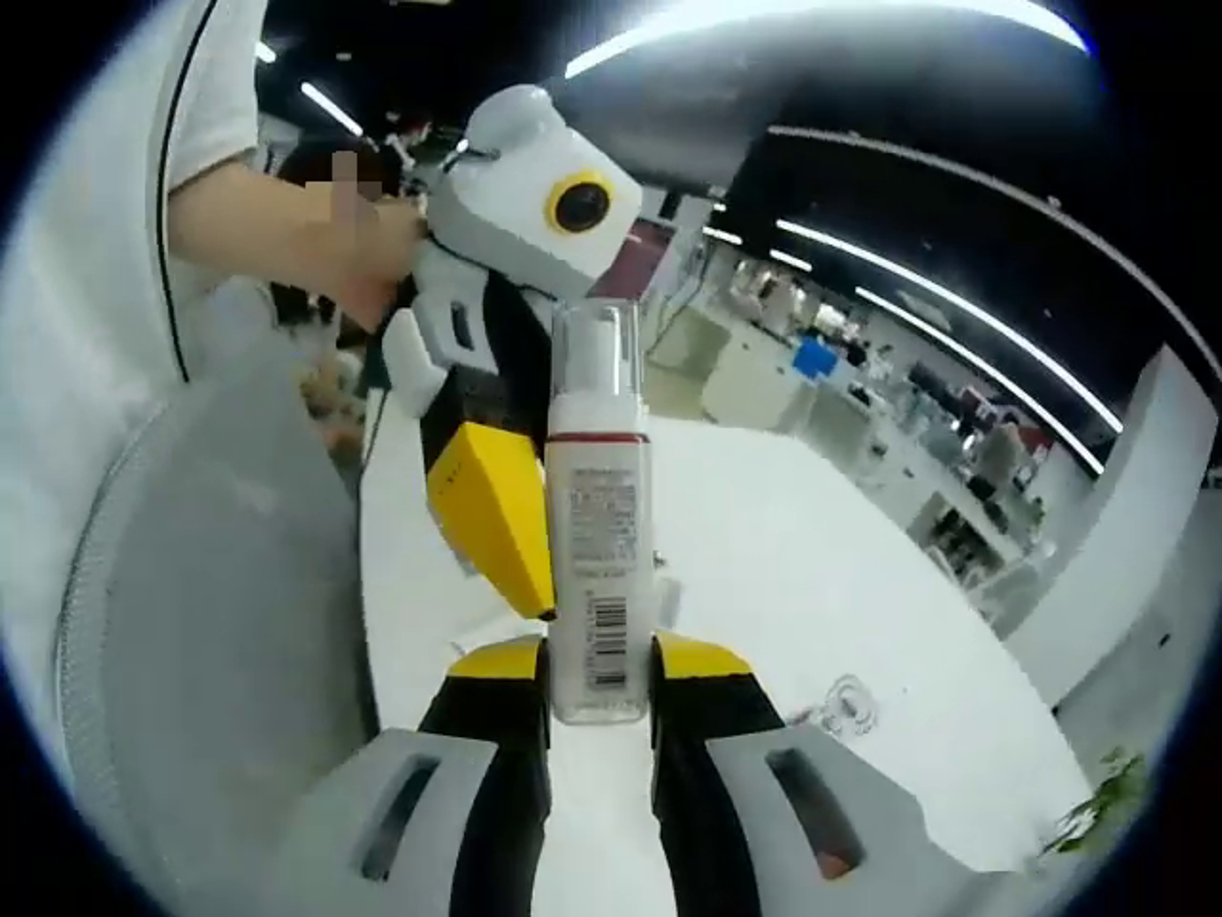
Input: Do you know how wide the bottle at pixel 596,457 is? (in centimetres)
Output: 2.5cm
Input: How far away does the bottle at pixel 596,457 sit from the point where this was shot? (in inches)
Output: 4.0in
